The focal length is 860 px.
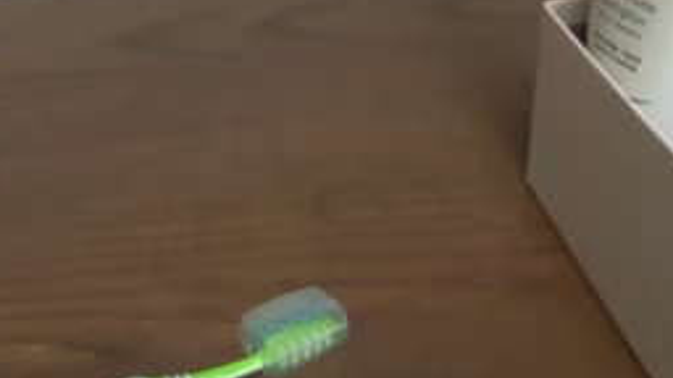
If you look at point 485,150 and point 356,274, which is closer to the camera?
point 356,274

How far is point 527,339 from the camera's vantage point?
12.86 inches

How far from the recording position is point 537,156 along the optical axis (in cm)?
37.8

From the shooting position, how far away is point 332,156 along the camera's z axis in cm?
42.0

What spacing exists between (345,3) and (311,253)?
9.28 inches

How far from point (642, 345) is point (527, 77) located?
0.654 ft

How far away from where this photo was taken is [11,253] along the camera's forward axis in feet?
1.22

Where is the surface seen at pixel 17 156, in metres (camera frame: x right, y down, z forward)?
(-0.162, -0.017, 0.428)

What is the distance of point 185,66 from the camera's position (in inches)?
19.33

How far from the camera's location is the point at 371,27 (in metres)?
0.52

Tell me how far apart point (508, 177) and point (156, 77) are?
0.21 meters

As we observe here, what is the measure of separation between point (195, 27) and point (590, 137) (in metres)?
0.29

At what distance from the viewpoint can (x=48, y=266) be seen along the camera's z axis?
364 mm

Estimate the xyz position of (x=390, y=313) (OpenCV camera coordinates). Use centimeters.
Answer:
(2.0, 4.7, 33.9)

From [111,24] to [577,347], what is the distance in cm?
35.5

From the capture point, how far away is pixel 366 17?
0.53 m

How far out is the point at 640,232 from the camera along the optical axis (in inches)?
11.50

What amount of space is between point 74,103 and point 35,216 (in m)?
0.10

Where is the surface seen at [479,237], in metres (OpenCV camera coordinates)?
(0.061, 0.020, 0.371)
